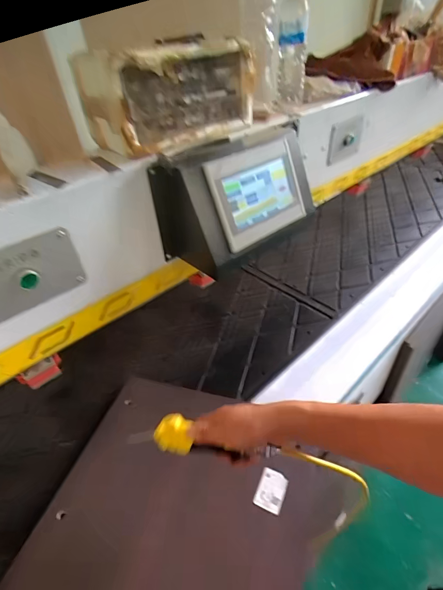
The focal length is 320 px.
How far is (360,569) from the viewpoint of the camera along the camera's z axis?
108.2cm

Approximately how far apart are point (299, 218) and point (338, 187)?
1.262 feet

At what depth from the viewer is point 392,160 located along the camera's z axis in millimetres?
1116

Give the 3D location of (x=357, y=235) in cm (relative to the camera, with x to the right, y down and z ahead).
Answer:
(52.0, -22.6, 121.9)

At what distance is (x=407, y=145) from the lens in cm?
112.6

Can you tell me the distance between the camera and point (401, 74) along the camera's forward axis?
2.931ft

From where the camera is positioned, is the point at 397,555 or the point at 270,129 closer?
the point at 270,129

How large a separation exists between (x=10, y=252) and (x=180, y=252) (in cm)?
29.9

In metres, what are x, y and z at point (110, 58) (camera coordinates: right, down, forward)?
(-0.147, -0.312, 0.420)

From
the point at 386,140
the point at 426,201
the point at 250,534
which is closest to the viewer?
the point at 250,534

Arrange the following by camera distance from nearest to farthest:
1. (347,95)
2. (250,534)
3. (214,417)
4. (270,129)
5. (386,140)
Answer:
(214,417) < (250,534) < (270,129) < (347,95) < (386,140)

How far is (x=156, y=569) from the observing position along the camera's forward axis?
0.489m

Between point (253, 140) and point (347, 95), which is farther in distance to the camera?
point (347, 95)

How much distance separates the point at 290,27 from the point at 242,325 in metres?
0.680

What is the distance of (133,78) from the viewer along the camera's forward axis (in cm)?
44.9

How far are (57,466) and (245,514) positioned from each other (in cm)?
37.3

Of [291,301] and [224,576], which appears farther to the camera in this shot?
[291,301]

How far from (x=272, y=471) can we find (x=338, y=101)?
826 mm

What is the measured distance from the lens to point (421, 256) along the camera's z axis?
109.5cm

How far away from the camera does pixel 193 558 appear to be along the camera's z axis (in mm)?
500

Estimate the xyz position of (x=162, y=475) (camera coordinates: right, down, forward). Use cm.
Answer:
(-10.6, 32.3, 57.0)

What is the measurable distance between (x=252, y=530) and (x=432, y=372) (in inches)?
63.40

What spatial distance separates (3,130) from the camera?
44.9 cm
